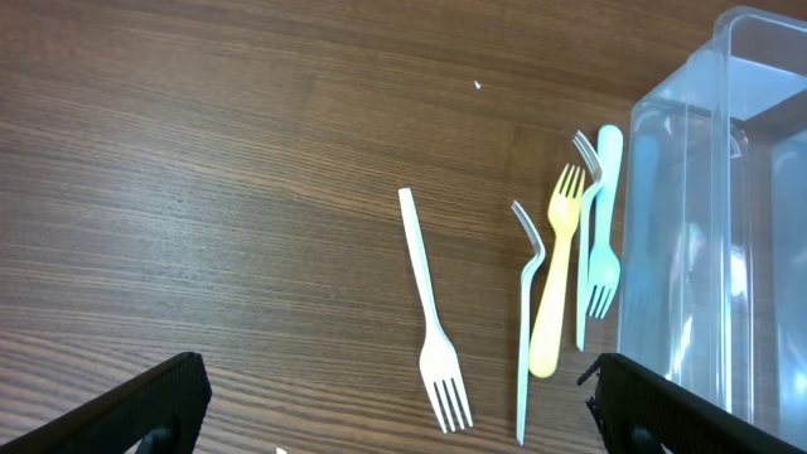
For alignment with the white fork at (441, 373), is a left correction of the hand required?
nope
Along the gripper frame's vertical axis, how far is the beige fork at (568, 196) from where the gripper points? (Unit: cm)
4.6 down
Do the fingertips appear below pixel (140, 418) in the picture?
nope
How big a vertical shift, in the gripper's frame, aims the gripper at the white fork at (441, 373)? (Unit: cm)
13.9 down
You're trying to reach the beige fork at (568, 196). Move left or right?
right
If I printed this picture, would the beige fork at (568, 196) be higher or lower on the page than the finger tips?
higher
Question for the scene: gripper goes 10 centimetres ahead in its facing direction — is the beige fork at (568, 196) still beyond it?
yep
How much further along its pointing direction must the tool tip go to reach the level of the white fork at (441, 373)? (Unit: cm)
13.5
